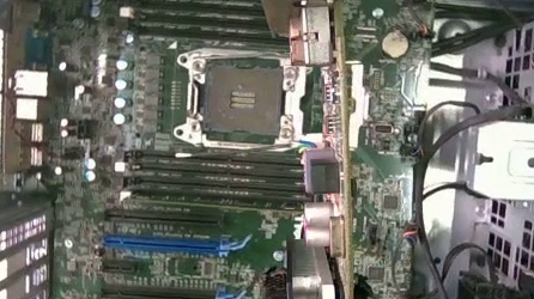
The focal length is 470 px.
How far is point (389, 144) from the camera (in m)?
0.361
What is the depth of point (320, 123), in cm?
36.6
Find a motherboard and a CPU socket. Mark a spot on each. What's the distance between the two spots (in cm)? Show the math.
Motherboard: pixel (184, 122), depth: about 36.3 cm
CPU socket: pixel (243, 92), depth: about 36.1 cm
Gap across the image: about 5.1 cm
Depth gap = 36.3 - 36.1 = 0.2 cm
Distance = sqrt(gap across the image^2 + depth gap^2) = sqrt(5.1^2 + 0.2^2) = 5.1 cm
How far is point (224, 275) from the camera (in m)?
0.372
